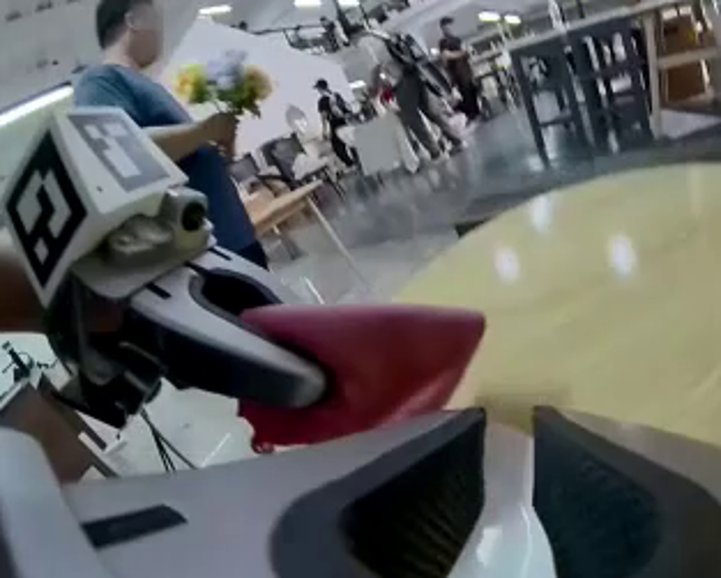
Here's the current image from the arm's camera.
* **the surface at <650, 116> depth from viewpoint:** 1373 millimetres
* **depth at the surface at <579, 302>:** 265 millimetres
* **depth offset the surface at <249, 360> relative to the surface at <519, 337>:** -110 millimetres
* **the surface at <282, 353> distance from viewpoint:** 182 millimetres
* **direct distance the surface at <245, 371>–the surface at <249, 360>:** 6 millimetres
